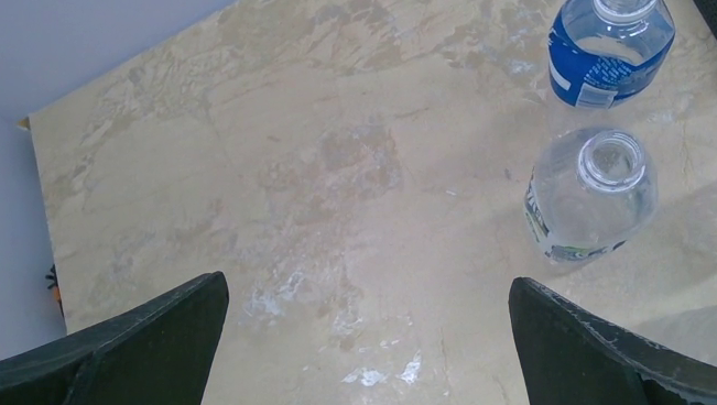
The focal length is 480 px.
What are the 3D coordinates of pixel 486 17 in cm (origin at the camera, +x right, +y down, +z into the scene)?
(12.8, -18.6, 46.7)

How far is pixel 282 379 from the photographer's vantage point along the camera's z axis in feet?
1.432

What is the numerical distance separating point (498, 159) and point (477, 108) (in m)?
0.055

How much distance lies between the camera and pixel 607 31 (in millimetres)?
248

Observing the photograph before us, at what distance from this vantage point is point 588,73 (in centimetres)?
28.2

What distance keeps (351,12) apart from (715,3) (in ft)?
1.112

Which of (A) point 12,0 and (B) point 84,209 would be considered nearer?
(A) point 12,0

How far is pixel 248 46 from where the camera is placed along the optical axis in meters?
0.541

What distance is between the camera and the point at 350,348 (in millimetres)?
425

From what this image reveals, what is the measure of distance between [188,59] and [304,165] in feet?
0.672

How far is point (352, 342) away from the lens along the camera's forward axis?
1.397 feet

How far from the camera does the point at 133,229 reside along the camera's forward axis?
52.4 cm

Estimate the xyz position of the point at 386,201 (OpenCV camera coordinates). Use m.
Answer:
(0.027, -0.001, 0.450)

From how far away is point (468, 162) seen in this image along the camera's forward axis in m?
0.436

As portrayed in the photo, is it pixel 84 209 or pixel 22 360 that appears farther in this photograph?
pixel 84 209

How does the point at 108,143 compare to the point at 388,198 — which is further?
the point at 108,143

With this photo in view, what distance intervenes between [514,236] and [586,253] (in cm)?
12.5

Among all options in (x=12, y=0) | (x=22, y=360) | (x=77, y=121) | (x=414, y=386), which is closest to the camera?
(x=22, y=360)

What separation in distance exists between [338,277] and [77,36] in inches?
15.60

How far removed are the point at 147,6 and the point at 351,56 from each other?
23.6 centimetres

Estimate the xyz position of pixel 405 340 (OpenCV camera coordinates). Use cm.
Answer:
(4.2, 12.1, 41.3)

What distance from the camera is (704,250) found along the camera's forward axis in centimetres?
36.1

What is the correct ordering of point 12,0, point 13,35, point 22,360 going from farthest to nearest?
point 13,35
point 12,0
point 22,360
